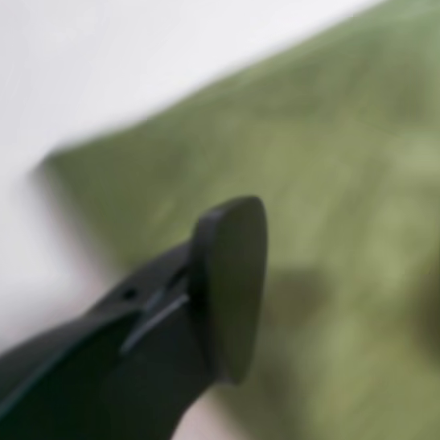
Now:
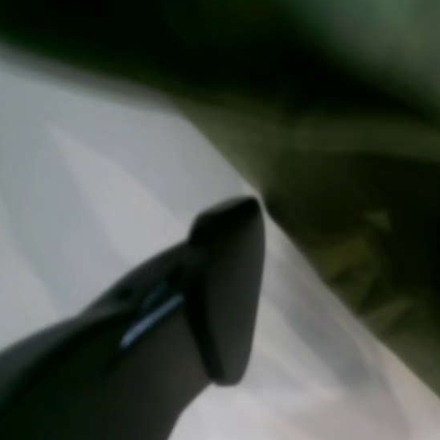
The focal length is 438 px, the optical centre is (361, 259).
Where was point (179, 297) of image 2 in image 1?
on the gripper
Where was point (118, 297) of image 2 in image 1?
on the gripper
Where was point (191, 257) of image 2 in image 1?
on the gripper
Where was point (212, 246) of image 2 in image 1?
on the gripper
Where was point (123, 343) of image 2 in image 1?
on the gripper
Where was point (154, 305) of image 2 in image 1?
on the gripper
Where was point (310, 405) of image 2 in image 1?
out of view
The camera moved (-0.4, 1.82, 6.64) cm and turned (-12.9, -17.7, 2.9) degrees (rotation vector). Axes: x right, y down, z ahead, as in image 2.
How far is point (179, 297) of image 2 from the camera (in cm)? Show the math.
Same point in image 1: it moves with the camera, so can't triangulate
Depth by eye ≈ 8.0 cm
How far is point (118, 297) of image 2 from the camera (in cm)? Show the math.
Same point in image 1: it moves with the camera, so can't triangulate
Depth by eye ≈ 7.5 cm
